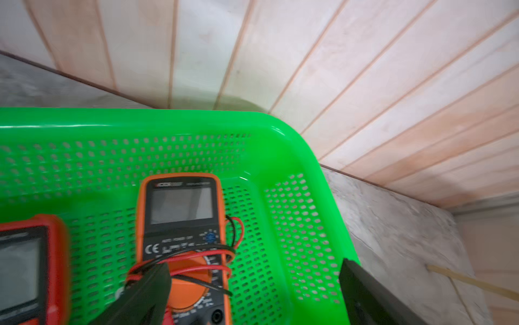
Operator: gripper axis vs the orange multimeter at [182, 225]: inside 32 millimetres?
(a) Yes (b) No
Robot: (b) No
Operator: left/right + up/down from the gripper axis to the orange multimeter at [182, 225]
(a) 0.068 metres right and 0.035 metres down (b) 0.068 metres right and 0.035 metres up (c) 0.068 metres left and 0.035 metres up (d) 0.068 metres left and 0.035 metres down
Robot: (d) 0.068 metres left and 0.035 metres down
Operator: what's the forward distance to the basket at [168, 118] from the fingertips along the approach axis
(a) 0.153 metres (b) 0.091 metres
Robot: (b) 0.091 metres
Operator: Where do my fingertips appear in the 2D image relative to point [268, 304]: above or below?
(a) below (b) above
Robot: (b) above
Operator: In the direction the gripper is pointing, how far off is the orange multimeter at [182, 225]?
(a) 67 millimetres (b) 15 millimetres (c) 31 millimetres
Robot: (a) 67 millimetres
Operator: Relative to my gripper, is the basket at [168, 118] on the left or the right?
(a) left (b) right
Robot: (a) left
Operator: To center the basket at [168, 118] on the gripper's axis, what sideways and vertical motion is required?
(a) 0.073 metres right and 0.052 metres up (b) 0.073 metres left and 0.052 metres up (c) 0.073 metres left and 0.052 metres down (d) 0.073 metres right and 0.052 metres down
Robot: (b) 0.073 metres left and 0.052 metres up
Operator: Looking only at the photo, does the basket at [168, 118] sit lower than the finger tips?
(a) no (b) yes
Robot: (a) no
